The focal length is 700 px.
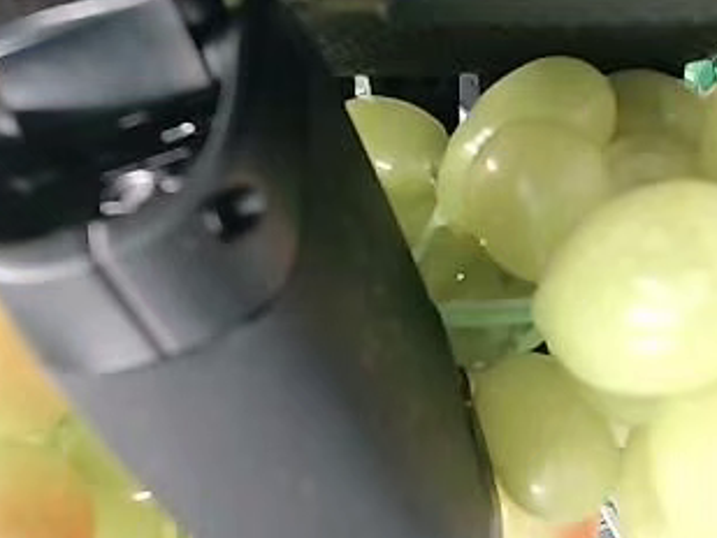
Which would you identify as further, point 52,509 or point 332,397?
point 52,509

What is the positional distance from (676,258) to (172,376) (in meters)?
0.047

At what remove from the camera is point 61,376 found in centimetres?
5.6

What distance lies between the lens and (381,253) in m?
0.064

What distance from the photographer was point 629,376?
6.9 cm

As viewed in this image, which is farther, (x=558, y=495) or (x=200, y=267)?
(x=558, y=495)

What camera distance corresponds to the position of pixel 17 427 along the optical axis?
0.283 ft

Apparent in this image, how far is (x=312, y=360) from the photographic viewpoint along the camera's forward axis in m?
0.058

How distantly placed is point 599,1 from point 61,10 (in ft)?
0.143

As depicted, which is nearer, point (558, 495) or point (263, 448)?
point (263, 448)

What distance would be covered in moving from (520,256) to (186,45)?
0.049 m

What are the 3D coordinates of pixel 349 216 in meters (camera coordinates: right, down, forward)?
(-0.001, -0.005, 0.061)

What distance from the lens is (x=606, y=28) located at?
3.18 inches

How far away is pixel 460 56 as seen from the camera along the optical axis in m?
0.086

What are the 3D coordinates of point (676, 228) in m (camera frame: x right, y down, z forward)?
(0.031, -0.004, 0.066)

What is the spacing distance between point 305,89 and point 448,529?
0.048 m

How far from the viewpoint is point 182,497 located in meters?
0.064

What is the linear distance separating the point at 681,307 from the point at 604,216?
1.3cm

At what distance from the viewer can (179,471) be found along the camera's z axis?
0.062 metres

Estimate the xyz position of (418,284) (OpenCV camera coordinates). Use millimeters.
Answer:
(6, 2, 72)

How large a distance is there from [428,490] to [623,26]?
5.8cm
